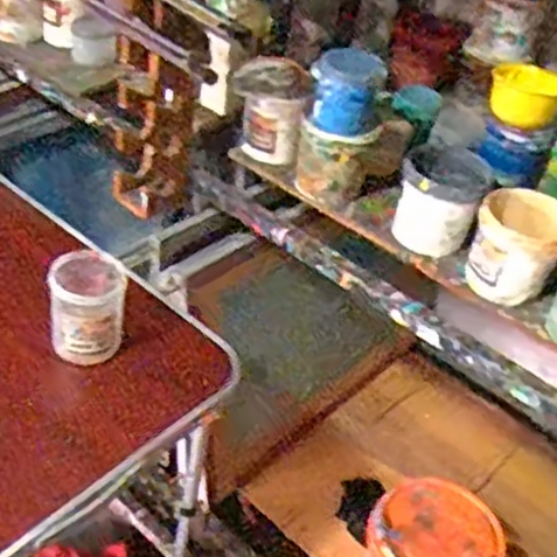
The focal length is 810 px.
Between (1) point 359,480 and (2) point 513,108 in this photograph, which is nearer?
(2) point 513,108

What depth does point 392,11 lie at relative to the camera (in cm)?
160.4

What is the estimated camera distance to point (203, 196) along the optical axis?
1.330 m

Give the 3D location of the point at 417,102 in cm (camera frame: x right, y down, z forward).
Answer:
(23.0, -29.5, 138.1)

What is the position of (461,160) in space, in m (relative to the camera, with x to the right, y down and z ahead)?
(0.273, -0.177, 1.246)

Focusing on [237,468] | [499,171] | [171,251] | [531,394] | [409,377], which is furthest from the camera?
[409,377]

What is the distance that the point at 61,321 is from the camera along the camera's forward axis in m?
1.015

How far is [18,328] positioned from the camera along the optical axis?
132.2cm

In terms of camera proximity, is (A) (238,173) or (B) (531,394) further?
(A) (238,173)

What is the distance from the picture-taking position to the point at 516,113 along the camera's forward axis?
49.71 inches

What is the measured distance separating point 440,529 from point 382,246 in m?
0.500

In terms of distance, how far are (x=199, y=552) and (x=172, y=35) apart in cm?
92.2

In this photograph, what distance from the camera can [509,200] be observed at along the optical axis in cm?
116.1

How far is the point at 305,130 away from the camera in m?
1.220

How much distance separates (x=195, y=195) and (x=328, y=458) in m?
0.659

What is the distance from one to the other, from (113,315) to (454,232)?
51.6cm

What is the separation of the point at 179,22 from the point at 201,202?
295 millimetres

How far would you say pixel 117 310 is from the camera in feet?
3.413

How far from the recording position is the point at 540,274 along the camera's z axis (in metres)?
1.131

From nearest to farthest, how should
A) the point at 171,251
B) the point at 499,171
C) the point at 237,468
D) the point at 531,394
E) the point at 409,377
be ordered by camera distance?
the point at 531,394 < the point at 499,171 < the point at 171,251 < the point at 237,468 < the point at 409,377

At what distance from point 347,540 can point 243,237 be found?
631 mm

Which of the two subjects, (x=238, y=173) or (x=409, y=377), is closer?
(x=238, y=173)

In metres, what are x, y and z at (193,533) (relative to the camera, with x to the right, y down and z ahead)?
(-0.160, 0.476, 1.523)
